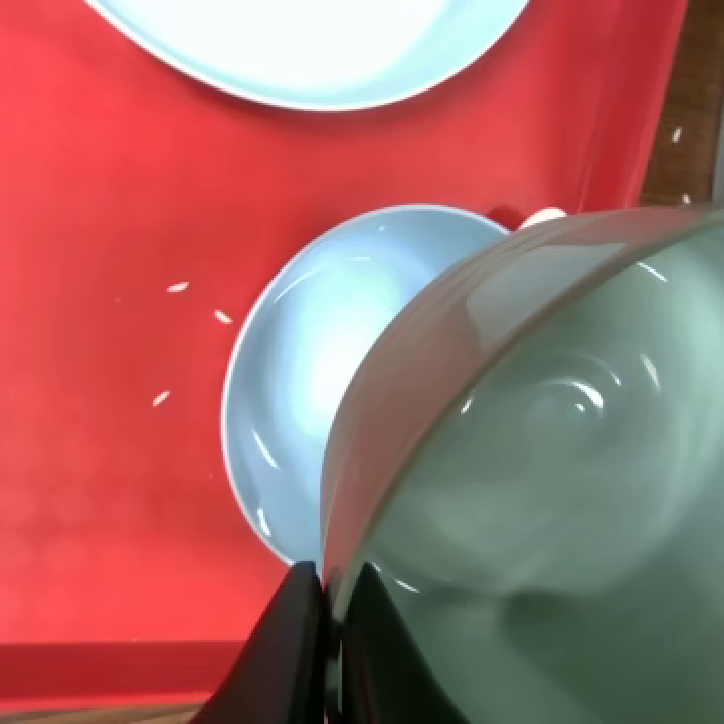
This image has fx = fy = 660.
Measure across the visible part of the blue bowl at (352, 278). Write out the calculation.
Actual span ≈ 9.7 cm
Edges: (243, 509), (416, 205)
Span in pixels = √((416 − 243)² + (509 − 205)²) = 350 px
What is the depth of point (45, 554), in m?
0.208
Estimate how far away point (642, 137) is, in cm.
25.0
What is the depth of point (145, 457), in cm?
21.4
